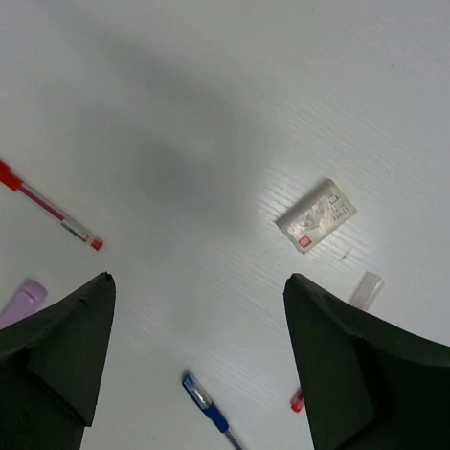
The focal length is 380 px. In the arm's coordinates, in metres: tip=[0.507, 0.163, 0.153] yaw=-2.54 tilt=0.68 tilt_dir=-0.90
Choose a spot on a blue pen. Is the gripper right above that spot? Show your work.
Blue pen: pixel (209, 408)
Spot straight below the gripper: (211, 216)
Offset right in the picture: about -0.002 m
Offset up in the picture: about -0.177 m
Picture right, in the arm's axes = (cos(yaw), sin(yaw)) = (cos(-2.54), sin(-2.54)) = (-0.824, -0.566)
Picture up, in the arm's axes = (-sin(yaw), cos(yaw)) = (0.566, -0.824)
Move = offset right * picture right + offset up * picture up = -0.002 * (-0.824, -0.566) + (-0.177) * (0.566, -0.824) = (-0.099, 0.147) m
Goal = tip + move = (0.507, 0.163) + (-0.099, 0.147) = (0.408, 0.310) m
Distance to move = sqrt((-0.099)^2 + 0.147^2) = 0.177 m
Lined up (within 0.02 m)? 0.177 >= 0.02, so no
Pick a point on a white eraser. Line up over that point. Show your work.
White eraser: pixel (317, 214)
Spot straight below the gripper: (211, 216)
Offset right in the picture: about 0.083 m
Offset up in the picture: about 0.004 m
Picture right, in the arm's axes = (cos(yaw), sin(yaw)) = (cos(-2.54), sin(-2.54)) = (-0.824, -0.566)
Picture up, in the arm's axes = (-sin(yaw), cos(yaw)) = (0.566, -0.824)
Move = offset right * picture right + offset up * picture up = 0.083 * (-0.824, -0.566) + 0.004 * (0.566, -0.824) = (-0.066, -0.050) m
Goal = tip + move = (0.507, 0.163) + (-0.066, -0.050) = (0.441, 0.113) m
Distance to move = sqrt((-0.066)^2 + (-0.050)^2) = 0.083 m
Lined up to begin with (within 0.02 m)? 0.083 >= 0.02, so no
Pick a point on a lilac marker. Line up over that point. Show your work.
Lilac marker: pixel (19, 303)
Spot straight below the gripper: (211, 216)
Offset right in the picture: about -0.164 m
Offset up in the picture: about -0.074 m
Picture right, in the arm's axes = (cos(yaw), sin(yaw)) = (cos(-2.54), sin(-2.54)) = (-0.824, -0.566)
Picture up, in the arm's axes = (-sin(yaw), cos(yaw)) = (0.566, -0.824)
Move = offset right * picture right + offset up * picture up = -0.164 * (-0.824, -0.566) + (-0.074) * (0.566, -0.824) = (0.093, 0.154) m
Goal = tip + move = (0.507, 0.163) + (0.093, 0.154) = (0.600, 0.317) m
Distance to move = sqrt(0.093^2 + 0.154^2) = 0.180 m
Lined up to begin with (within 0.02 m)? 0.180 >= 0.02, so no
